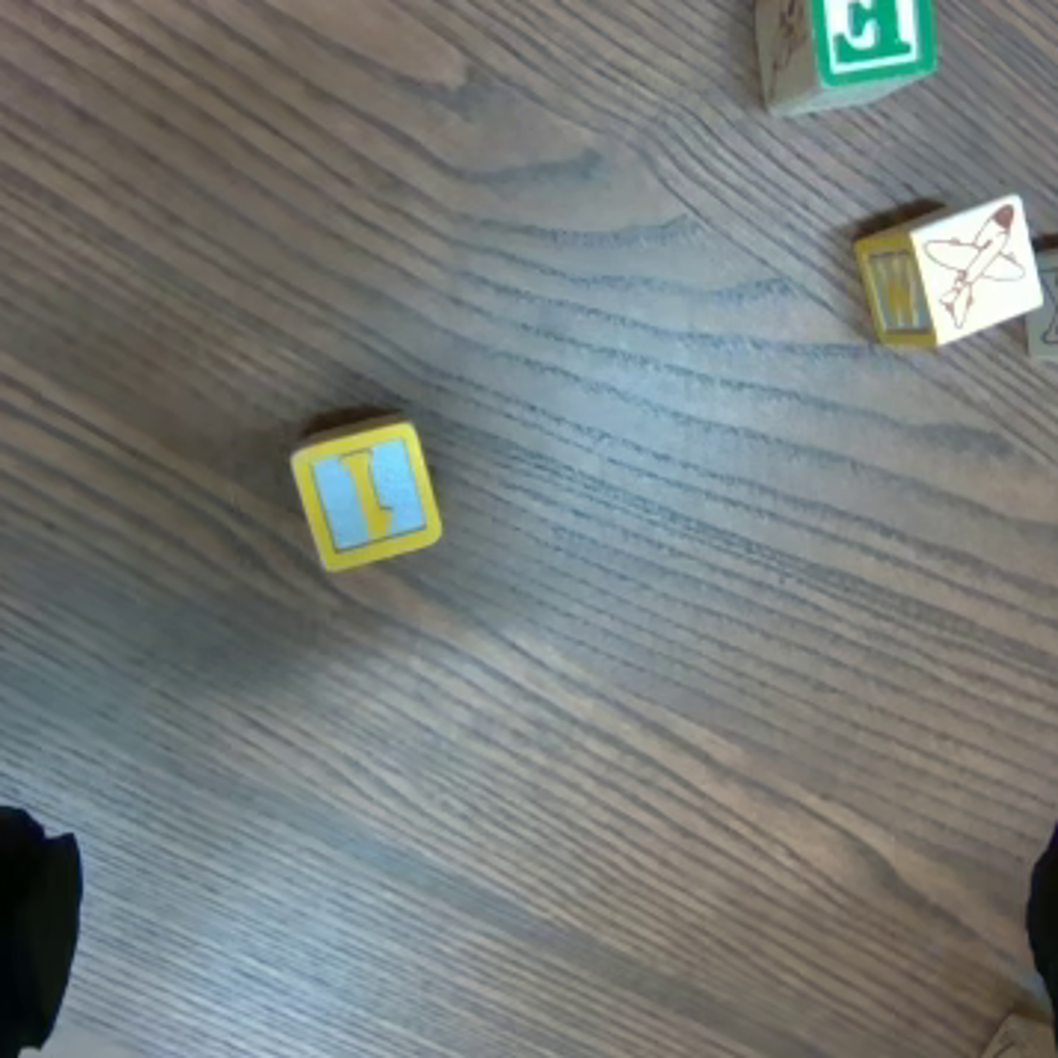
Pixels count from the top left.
Ignore everything else; how wide is the yellow-faced cube at (360, 475)?
Answer: 1.2 inches
Compute the depth of the yellow-faced cube at (360, 475) in camera coordinates.
Answer: 8.8 inches
